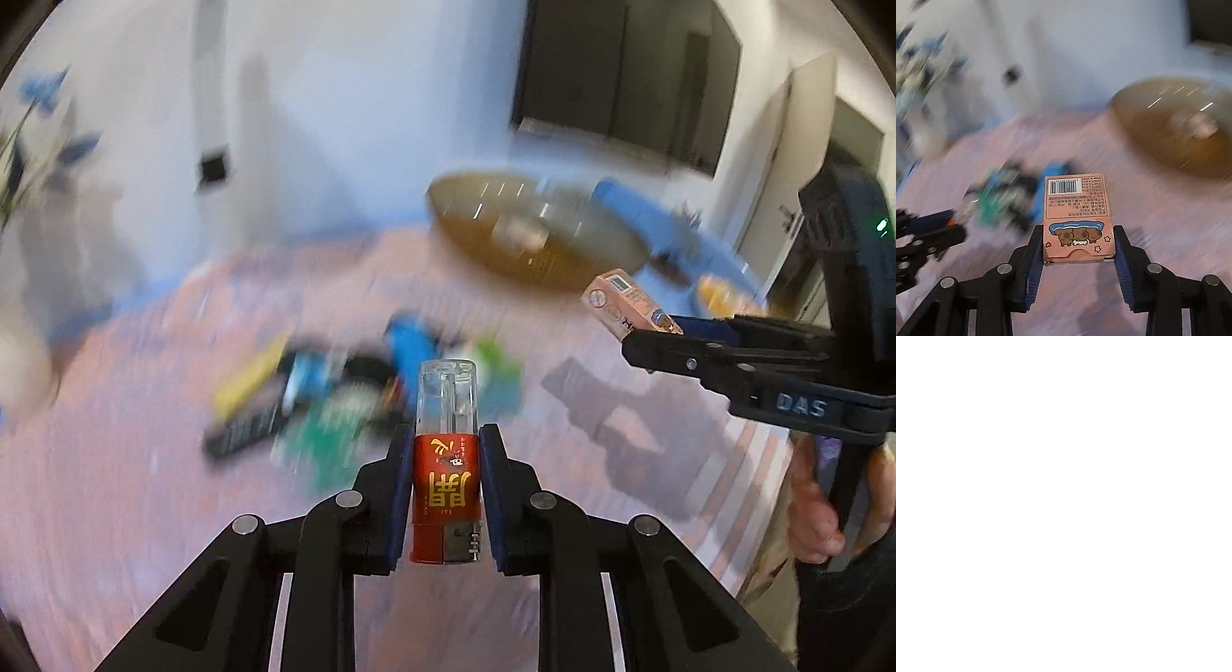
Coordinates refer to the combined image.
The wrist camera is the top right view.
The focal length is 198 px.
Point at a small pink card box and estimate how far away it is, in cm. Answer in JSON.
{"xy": [1076, 206], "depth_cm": 11.1}
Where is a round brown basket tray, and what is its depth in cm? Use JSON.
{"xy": [1192, 132], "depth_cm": 29.1}
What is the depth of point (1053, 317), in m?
0.156
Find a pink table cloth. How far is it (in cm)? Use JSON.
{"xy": [1170, 241], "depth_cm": 18.5}
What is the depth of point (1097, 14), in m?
0.296
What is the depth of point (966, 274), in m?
0.201
